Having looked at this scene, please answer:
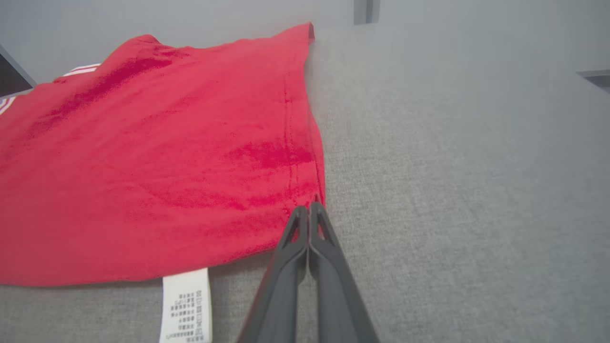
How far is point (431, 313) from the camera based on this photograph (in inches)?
3.92

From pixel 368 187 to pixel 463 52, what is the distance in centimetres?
19.8

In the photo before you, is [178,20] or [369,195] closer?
[369,195]

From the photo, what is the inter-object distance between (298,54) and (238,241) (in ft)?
0.630

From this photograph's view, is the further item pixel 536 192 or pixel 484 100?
pixel 484 100

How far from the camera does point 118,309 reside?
118 millimetres

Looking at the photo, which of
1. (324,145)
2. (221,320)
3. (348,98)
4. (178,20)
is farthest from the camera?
(178,20)

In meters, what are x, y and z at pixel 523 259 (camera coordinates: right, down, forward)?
(0.104, 0.033, 0.109)

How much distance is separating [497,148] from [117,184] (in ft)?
0.838

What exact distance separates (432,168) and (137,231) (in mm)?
183

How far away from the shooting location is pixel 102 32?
570mm

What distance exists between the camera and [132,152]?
17.9 centimetres

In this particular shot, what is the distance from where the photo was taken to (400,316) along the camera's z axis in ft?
0.327

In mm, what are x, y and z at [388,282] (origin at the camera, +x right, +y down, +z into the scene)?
(39, 43, 108)

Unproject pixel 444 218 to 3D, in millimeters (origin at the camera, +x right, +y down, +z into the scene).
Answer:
(74, 15, 124)

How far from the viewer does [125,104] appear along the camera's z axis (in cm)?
22.9

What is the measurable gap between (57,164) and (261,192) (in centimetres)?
18.1

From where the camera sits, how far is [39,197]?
16.5 centimetres

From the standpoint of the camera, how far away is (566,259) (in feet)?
0.349

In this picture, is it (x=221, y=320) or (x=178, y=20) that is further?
(x=178, y=20)

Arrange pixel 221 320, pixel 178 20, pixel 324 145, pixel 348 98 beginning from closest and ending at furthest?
pixel 221 320
pixel 324 145
pixel 348 98
pixel 178 20

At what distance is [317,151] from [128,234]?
0.128m

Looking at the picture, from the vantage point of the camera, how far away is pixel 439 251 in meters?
0.115
